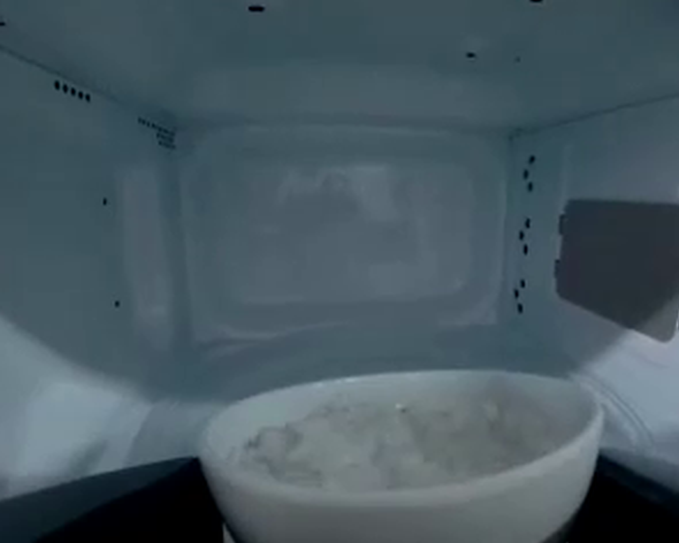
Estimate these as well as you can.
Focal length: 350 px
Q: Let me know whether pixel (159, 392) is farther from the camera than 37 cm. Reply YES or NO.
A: NO.
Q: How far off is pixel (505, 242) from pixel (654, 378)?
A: 17.5 cm.
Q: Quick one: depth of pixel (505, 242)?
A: 28.6 cm.
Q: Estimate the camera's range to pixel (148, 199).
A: 24.4 cm.
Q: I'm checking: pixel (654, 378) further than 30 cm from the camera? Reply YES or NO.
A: NO.
